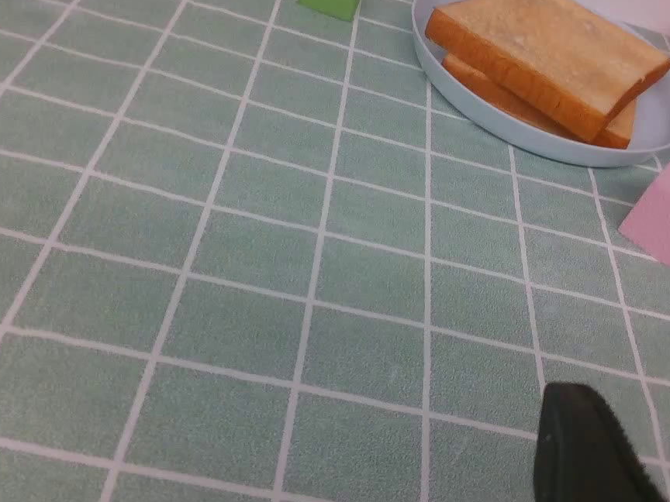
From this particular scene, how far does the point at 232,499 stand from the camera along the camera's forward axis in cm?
21.1

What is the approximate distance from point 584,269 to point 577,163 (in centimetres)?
8.1

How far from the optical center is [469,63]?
394 mm

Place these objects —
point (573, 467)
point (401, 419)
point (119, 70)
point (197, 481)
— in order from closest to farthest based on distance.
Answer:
point (573, 467) < point (197, 481) < point (401, 419) < point (119, 70)

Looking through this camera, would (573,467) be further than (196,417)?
No

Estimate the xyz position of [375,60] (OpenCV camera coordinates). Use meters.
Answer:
(0.024, -0.111, 0.409)

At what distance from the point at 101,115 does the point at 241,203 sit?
0.252 ft

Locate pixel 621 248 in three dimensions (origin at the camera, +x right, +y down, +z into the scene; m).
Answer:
(0.143, -0.001, 0.344)

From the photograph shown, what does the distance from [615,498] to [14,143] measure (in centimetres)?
27.6

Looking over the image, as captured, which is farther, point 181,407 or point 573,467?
point 181,407

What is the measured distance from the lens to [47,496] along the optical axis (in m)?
0.20

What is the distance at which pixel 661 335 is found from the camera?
1.006 feet

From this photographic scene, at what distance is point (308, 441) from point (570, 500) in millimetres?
154

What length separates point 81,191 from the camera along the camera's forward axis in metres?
0.28

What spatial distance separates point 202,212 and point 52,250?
5.9cm

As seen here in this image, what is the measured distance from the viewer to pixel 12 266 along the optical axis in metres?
0.25

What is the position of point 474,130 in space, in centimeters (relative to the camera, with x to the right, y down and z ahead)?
(7.7, -6.7, 38.5)

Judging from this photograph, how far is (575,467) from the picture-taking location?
0.09 m

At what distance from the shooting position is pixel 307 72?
0.38 metres

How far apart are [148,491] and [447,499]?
0.308 ft

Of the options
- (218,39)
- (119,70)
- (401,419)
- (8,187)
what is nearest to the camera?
(401,419)

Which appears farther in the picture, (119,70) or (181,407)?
(119,70)

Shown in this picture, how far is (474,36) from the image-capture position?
0.39 m
